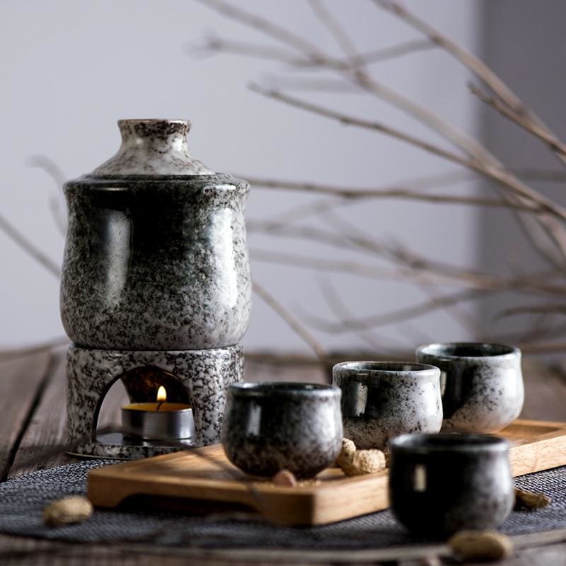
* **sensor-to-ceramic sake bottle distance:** 89.5 centimeters.
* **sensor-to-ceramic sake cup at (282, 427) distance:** 76.5 centimeters.
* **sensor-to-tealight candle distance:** 91.8 centimeters.
